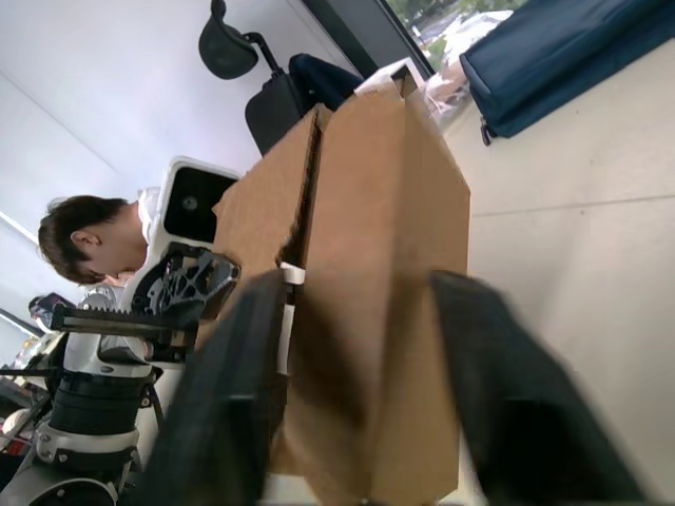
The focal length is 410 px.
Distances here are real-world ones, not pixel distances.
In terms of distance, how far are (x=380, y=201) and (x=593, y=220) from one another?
250 mm

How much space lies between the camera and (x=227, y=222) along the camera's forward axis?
0.534ft

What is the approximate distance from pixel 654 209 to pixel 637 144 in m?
0.077

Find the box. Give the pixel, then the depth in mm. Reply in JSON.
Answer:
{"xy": [369, 232], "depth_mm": 98}

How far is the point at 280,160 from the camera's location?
138 millimetres

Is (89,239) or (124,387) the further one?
(89,239)

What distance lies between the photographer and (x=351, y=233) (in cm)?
10.2

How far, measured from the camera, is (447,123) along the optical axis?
58.5cm

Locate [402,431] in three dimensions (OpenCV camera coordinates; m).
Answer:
(0.014, 0.039, 0.089)

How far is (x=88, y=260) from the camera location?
3.187 feet

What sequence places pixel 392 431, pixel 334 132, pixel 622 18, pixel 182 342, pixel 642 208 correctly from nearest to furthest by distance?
pixel 392 431
pixel 334 132
pixel 182 342
pixel 642 208
pixel 622 18

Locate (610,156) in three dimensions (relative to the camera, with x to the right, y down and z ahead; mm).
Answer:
(211, -72, 317)

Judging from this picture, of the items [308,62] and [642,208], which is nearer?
[642,208]

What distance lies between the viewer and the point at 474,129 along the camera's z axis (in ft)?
1.721

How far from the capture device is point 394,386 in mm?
88

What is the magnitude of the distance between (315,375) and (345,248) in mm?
31

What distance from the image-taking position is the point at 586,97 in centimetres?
38.8

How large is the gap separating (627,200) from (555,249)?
0.179ft
